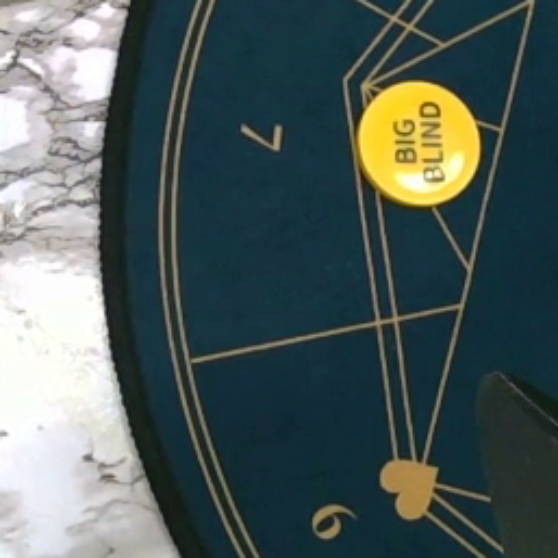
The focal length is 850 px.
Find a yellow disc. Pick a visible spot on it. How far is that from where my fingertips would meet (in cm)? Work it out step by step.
Where the fingertips would meet: pixel (226, 394), depth: about 14.9 cm
Yellow disc: pixel (420, 135), depth: about 33.6 cm
Forward = object depth - fingertip depth = 33.6 - 14.9 = 18.7 cm
Right of the fingertips: about 6.8 cm
Down from the fingertips: about -7.8 cm
Total distance = sqrt(forward^2 + right^2 + down^2) = sqrt(18.7^2 + 6.8^2 + (-7.8)^2) = 21.4 cm
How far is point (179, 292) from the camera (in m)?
0.321
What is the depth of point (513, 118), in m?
0.350
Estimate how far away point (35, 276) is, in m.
0.317
